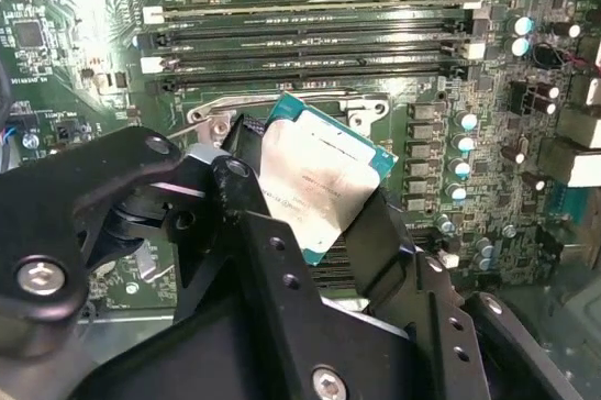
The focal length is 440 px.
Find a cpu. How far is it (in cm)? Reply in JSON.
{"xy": [318, 191], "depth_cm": 15.2}
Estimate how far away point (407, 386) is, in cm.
8.2
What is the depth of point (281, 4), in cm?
20.3
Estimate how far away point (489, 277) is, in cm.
27.3
